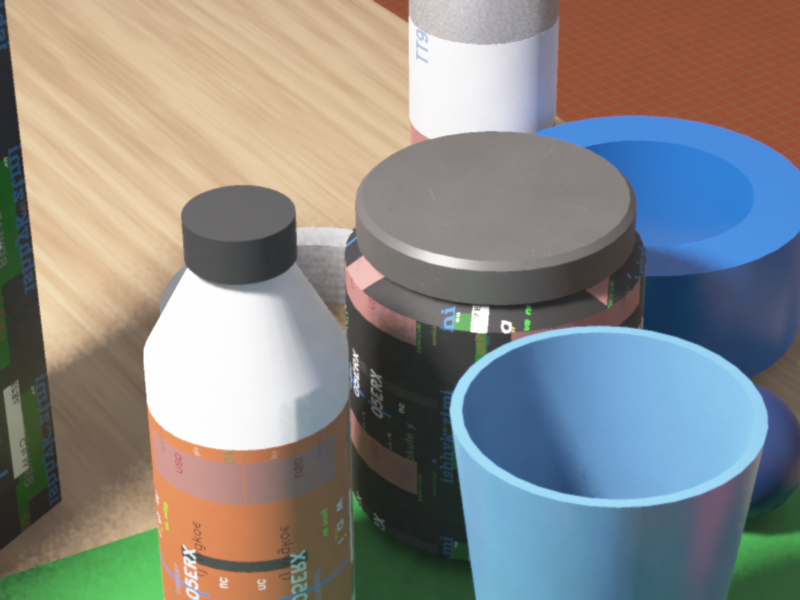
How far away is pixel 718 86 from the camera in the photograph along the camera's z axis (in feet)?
8.613

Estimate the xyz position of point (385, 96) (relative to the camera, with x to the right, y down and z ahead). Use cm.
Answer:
(-0.6, -8.8, 94.8)

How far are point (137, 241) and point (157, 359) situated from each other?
0.264 meters

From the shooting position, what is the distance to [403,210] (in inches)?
25.14

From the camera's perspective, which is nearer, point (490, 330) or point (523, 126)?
point (490, 330)

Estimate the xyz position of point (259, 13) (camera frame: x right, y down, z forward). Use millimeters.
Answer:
(-65, -133, 1022)

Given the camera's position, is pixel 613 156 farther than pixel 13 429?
Yes

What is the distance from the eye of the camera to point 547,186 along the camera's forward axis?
65.0 cm

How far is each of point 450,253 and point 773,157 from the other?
0.213m

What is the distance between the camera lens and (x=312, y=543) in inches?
23.82

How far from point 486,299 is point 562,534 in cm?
10.4

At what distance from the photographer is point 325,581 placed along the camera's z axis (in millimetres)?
616

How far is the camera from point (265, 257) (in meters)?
0.567

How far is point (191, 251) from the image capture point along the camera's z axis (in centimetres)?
57.1

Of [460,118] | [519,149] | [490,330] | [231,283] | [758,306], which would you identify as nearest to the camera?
[231,283]

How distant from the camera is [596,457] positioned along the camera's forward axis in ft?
1.986

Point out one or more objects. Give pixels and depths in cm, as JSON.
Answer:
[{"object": "bottle", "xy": [250, 413], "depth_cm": 57.5}]

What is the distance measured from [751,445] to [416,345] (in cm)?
12.1
